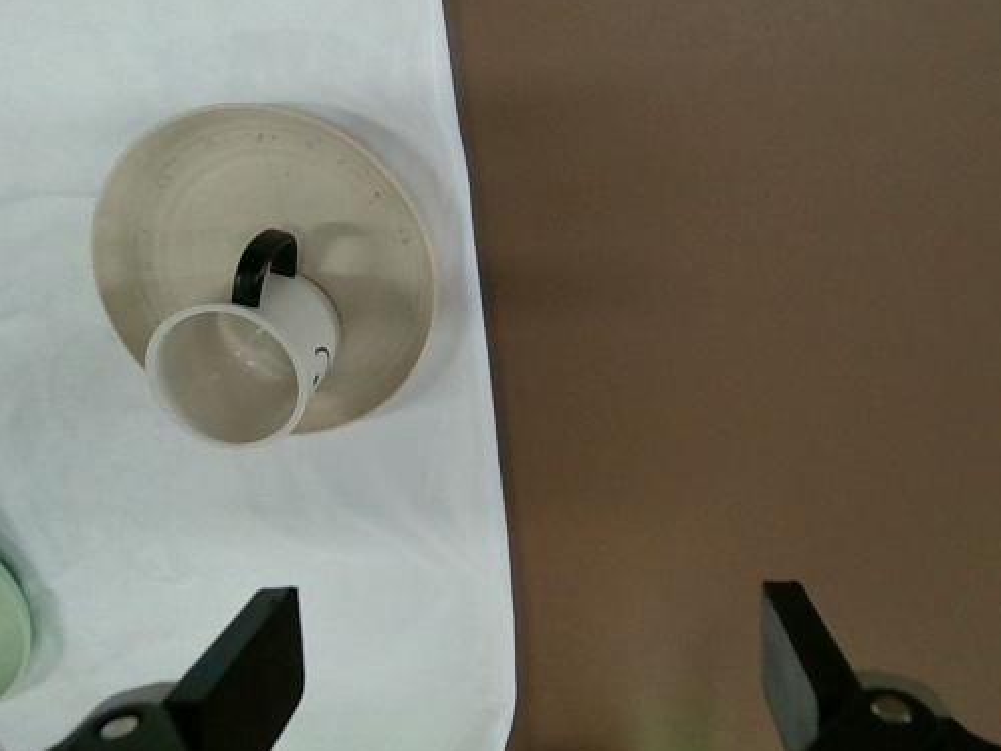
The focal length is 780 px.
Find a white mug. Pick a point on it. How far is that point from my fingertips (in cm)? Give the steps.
Where the fingertips would meet: pixel (532, 598), depth ≈ 16.4 cm
White mug: pixel (237, 370), depth ≈ 53.6 cm
Forward = object depth − fingertip depth = 53.6 − 16.4 = 37.2 cm
Right of the fingertips ≈ -22.9 cm
Down from the fingertips ≈ -2.1 cm
Total distance = √(forward² + right² + down²) = √(37.2² + (-22.9)² + (-2.1)²) = 43.7 cm
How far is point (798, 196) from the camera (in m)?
0.50
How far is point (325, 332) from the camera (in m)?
0.50
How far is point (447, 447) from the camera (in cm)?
56.7
